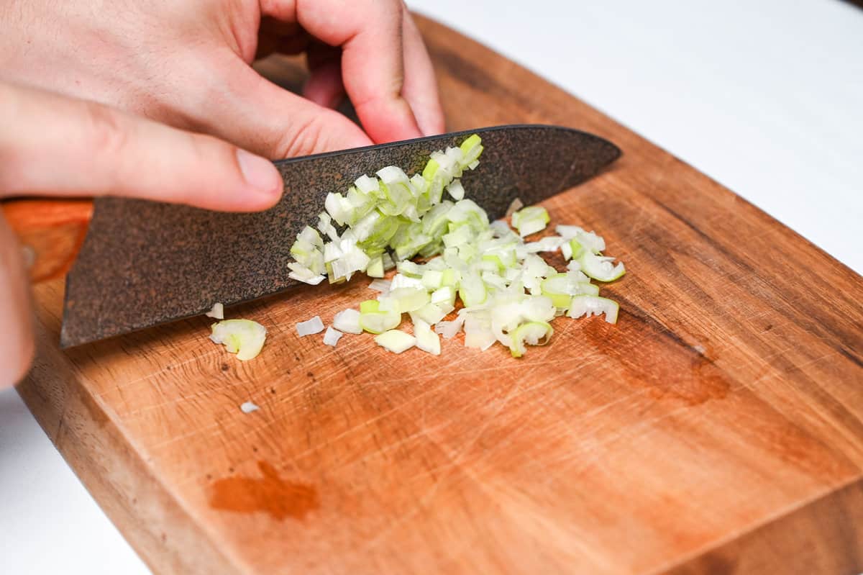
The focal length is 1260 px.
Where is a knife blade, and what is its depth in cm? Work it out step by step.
Location: (254, 246)
Opposite edges: (65, 298), (608, 142)
Apparent span = √((608 - 65)² + (298 - 142)²) = 565 px
Actual span ≈ 17.0 cm
Depth = focal length × actual span / apparent span = 1260 × 17.0 / 565 = 37.9 cm
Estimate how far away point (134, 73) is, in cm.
40.4
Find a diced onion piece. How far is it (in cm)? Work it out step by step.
Location: (240, 337)
Opposite edges: (211, 329), (263, 342)
Apparent span = √((263 - 211)² + (342 - 329)²) = 54 px
Actual span ≈ 1.6 cm
Depth = focal length × actual span / apparent span = 1260 × 1.6 / 54 = 37.3 cm
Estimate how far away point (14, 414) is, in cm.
37.9
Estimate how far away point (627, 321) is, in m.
0.391
